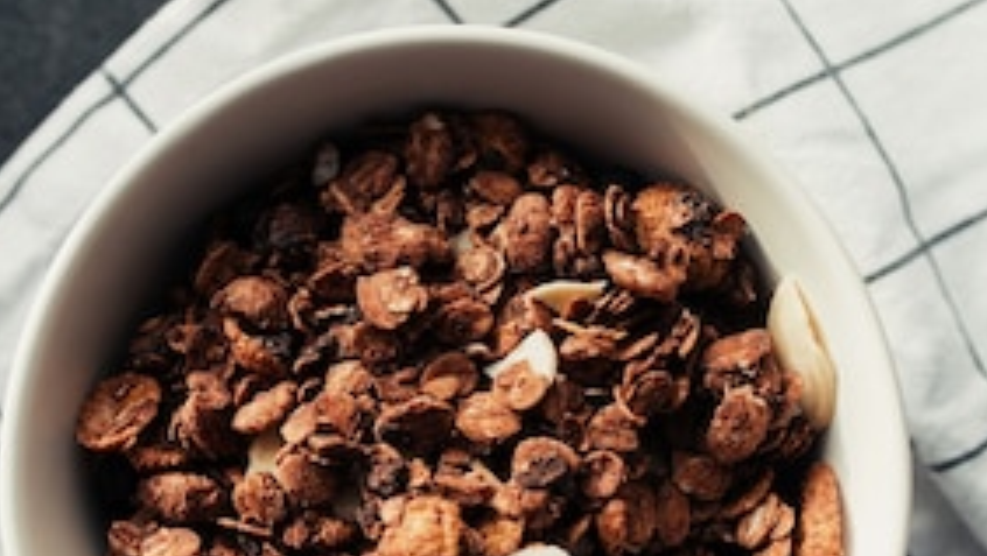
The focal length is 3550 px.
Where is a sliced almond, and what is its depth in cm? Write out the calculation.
Location: (803, 347)
Edges: (782, 281), (827, 424)
Apparent size = √((827 - 782)² + (424 - 281)²) = 150 px
Physical size ≈ 1.9 cm
Distance = focal length × physical size / apparent size = 3550 × 1.9 / 150 = 45.0 cm
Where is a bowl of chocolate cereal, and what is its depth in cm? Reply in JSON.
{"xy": [453, 477], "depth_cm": 44.3}
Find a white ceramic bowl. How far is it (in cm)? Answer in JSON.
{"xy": [134, 281], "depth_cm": 46.6}
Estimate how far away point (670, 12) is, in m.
0.505
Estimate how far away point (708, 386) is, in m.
0.450
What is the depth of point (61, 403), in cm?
45.8
